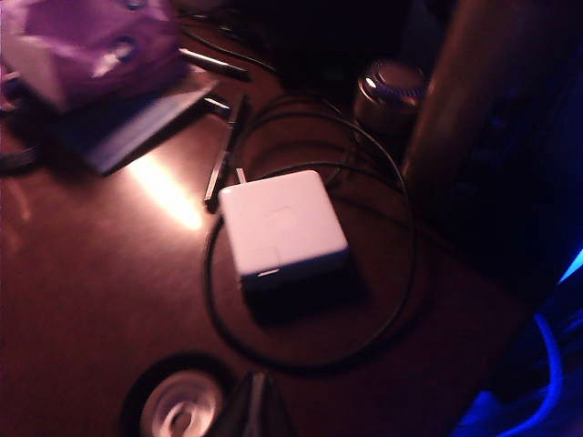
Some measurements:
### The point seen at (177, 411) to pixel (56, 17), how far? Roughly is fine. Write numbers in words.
thirty-three centimetres

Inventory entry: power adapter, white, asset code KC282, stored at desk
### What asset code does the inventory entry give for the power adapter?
KC282

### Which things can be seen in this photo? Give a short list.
White power adapter, dark cable, pens, purple packet, round metallic object

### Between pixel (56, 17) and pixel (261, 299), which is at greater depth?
pixel (56, 17)

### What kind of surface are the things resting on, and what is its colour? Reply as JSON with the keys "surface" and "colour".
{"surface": "tabletop", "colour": "dark reddish brown"}

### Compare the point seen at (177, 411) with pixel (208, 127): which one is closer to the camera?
the point seen at (177, 411)

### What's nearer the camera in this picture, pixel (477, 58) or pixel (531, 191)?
pixel (477, 58)

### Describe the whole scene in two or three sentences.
A white, block-shaped power adapter sits on a dark, shiny tabletop, with a dark cable looped around it. Pen-like items and a purple packet lie towards the upper left, and a round metallic object stands beyond the adapter. The picture is dim and slightly blurry, with a blue glow at the right edge.

